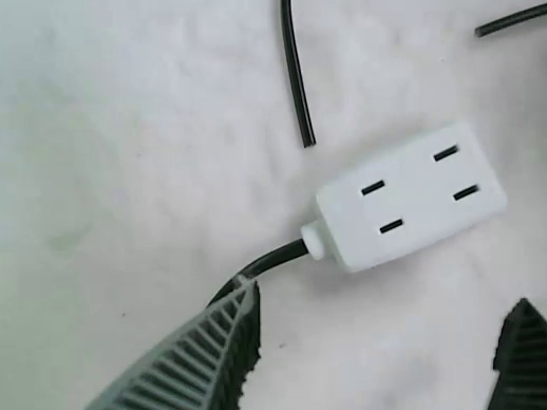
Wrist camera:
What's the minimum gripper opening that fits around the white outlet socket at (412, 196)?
The white outlet socket at (412, 196): about 2.9 centimetres.
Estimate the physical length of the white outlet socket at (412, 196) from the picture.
That's around 5.5 centimetres.
